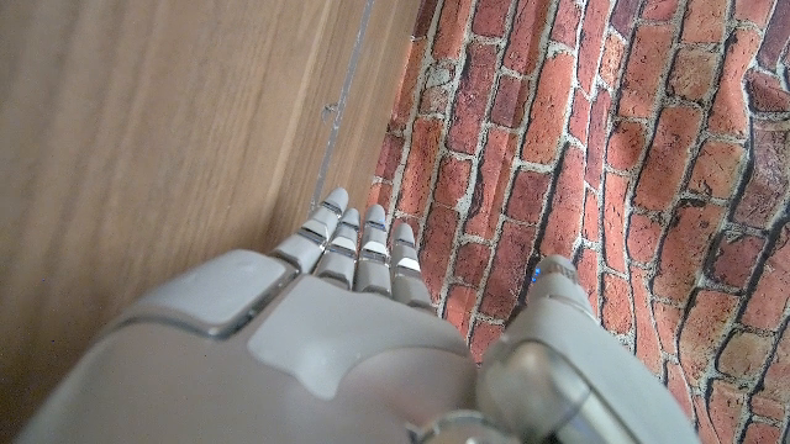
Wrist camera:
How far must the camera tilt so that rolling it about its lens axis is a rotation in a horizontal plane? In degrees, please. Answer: 86°
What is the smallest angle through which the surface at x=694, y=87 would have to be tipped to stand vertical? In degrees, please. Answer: 26°
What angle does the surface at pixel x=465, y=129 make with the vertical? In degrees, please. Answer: 5°
